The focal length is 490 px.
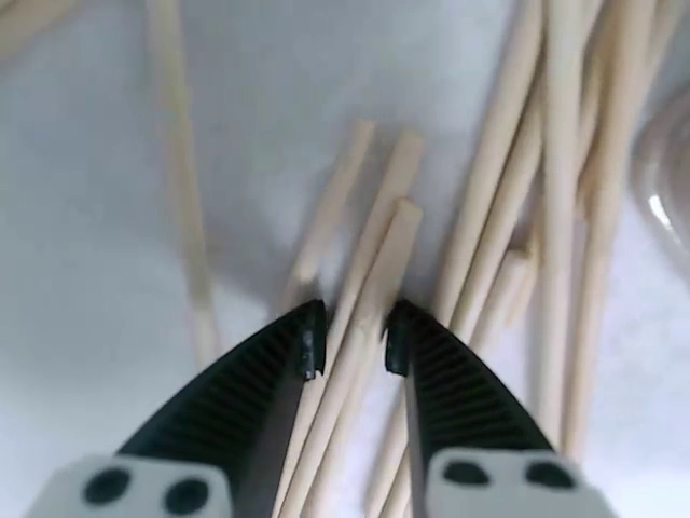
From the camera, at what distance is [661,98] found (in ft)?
0.35

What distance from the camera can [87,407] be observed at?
0.513 ft

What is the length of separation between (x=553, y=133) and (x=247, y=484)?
9.5 cm

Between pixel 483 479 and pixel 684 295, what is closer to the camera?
pixel 483 479

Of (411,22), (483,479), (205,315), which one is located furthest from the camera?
(205,315)

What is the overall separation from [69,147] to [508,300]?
4.61 inches

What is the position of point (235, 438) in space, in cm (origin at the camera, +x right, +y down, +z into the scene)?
(-1.9, 3.4, 8.8)

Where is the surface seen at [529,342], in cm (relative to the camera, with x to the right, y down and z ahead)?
(5.3, 2.5, 13.7)

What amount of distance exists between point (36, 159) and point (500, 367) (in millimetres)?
135

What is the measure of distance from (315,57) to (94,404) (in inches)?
4.93

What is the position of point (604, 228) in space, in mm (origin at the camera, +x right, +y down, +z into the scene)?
(63, -6, 117)

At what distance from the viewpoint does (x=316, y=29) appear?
108mm

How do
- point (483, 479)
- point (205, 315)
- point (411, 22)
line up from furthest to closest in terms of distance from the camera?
point (205, 315)
point (411, 22)
point (483, 479)

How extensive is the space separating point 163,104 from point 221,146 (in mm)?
16

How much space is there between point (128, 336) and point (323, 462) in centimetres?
7.2

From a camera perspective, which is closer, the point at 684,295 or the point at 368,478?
the point at 684,295

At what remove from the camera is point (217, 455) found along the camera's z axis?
0.08m

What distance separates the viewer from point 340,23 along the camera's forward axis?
10.8cm

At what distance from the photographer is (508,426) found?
8.8cm

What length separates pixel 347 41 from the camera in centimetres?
10.9

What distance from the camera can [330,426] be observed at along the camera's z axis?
0.490 ft

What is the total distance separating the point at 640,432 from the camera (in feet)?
0.48
